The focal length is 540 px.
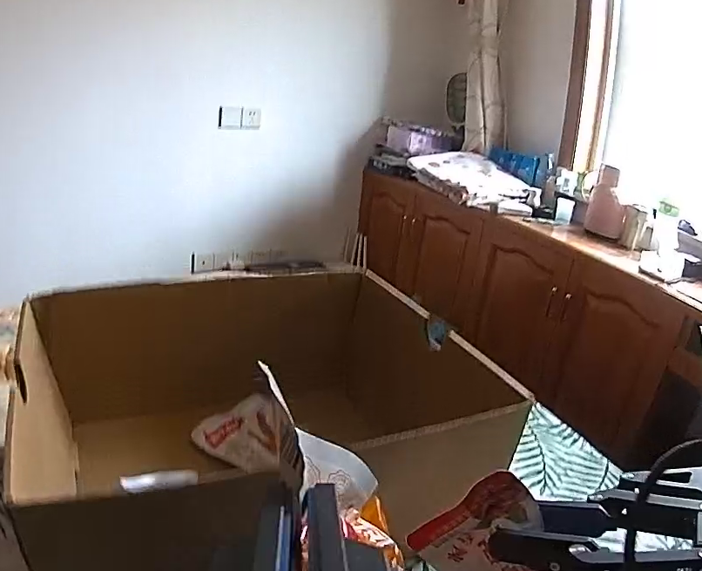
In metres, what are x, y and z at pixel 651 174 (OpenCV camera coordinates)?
(1.099, -0.436, 1.721)

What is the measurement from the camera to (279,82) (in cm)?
204.3

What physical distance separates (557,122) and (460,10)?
835mm

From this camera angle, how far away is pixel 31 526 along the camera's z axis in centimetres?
18.4

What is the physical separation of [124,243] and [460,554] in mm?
1972

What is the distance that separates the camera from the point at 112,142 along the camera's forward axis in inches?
70.93

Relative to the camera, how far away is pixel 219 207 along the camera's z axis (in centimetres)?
211.9

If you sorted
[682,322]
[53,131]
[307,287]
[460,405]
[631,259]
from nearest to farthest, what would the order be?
[460,405]
[307,287]
[682,322]
[631,259]
[53,131]

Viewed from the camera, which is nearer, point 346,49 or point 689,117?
point 689,117

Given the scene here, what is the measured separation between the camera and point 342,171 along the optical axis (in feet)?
7.67

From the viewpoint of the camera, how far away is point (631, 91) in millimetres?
1748

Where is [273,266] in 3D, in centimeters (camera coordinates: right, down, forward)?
(-33.3, -8.6, 231.6)

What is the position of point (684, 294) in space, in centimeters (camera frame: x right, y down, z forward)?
(86.7, -0.7, 120.1)

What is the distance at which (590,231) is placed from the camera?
1689mm

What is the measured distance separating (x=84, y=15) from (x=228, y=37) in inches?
21.96

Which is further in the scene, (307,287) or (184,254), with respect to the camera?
(184,254)

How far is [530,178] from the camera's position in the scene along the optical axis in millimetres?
1925

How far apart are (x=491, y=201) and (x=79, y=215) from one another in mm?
1490

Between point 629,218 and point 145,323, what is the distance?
5.267 ft

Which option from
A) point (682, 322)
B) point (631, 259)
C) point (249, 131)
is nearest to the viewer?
point (682, 322)

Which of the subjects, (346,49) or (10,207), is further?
(346,49)

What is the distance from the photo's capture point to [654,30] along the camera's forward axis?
63.33 inches

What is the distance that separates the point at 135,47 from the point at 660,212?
184.6 centimetres
